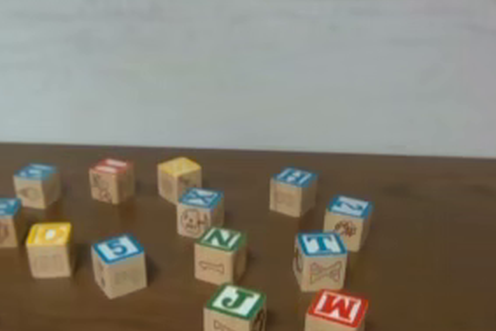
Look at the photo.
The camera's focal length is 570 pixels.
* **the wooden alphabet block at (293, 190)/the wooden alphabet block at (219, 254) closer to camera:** the wooden alphabet block at (219, 254)
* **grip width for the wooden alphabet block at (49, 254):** 0.032m
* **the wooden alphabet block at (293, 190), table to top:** 0.031m
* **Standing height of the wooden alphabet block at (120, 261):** 0.031m
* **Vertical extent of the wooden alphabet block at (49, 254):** 0.031m
